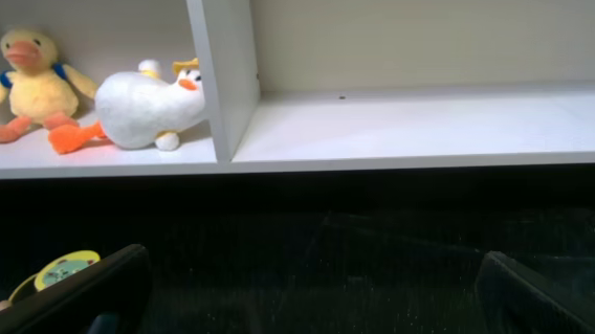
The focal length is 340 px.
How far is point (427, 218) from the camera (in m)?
0.38
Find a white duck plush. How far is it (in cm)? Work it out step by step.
Location: (147, 108)
Opposite edges: (125, 72), (128, 147)
Span in the image = √((128 - 125)² + (147 - 72)²) = 75 px
Physical span ≈ 7.4 cm
Distance from the camera = focal length × physical span / span in the image = 340 × 7.4 / 75 = 33.5 cm
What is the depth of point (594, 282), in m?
0.29
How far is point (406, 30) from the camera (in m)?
0.42
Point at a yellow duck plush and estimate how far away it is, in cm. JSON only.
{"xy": [36, 86], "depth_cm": 38.3}
